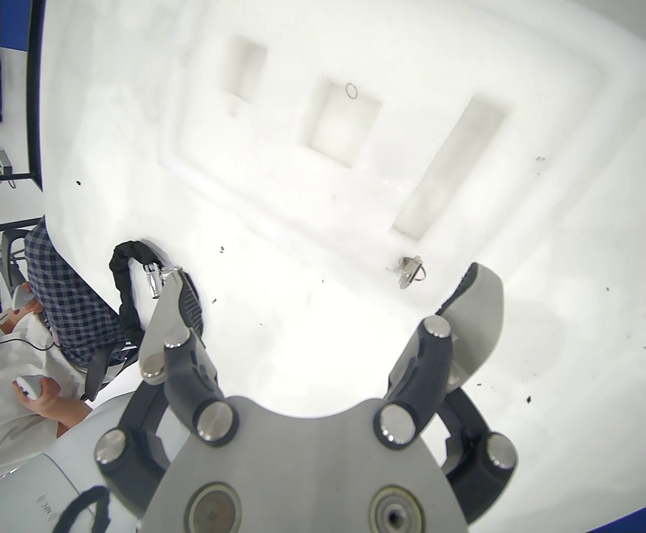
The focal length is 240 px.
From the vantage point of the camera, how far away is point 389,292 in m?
0.226

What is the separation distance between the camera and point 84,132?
34.4 cm

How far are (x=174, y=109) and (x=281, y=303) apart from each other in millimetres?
222

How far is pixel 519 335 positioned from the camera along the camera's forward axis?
189 mm

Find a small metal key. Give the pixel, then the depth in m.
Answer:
(412,269), 0.173 m

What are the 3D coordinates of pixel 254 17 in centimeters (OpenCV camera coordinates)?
(-4.4, -18.1, 17.0)

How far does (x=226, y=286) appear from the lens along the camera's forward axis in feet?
1.037

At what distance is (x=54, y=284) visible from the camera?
53.5cm

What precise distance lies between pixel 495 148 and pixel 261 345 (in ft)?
1.038

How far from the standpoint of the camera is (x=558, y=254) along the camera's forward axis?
0.162 metres

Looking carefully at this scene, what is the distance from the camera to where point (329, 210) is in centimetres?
19.0

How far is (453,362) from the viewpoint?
0.078 metres

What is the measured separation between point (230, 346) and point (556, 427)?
38.0cm

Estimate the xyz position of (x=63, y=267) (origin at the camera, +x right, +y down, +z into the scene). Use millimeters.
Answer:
(-582, 22, 536)

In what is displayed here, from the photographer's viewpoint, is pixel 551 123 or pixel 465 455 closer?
pixel 465 455

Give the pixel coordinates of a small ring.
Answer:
(353, 90)

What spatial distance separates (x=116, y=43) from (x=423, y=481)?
1.502ft

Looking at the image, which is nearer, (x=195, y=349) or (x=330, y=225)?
(x=195, y=349)

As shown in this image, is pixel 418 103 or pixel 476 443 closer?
pixel 476 443
